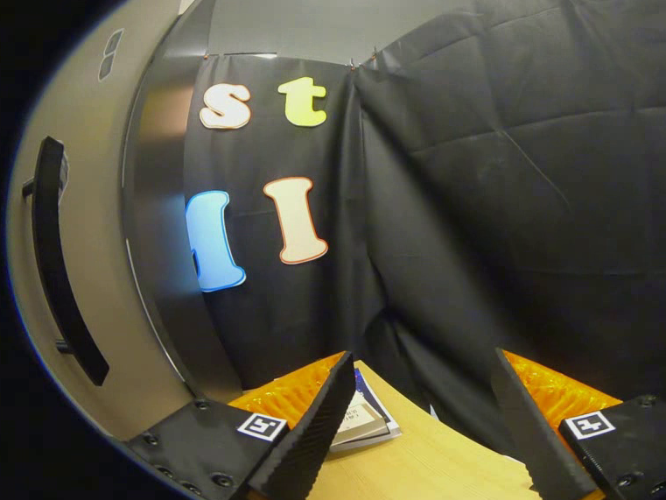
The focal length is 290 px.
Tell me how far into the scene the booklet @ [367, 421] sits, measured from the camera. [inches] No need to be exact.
18 in.
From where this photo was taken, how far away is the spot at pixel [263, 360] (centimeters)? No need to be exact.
It's 84 cm away.
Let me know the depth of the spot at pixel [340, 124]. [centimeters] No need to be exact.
The depth is 103 cm.
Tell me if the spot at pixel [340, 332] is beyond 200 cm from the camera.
No
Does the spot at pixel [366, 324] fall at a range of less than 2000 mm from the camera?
Yes
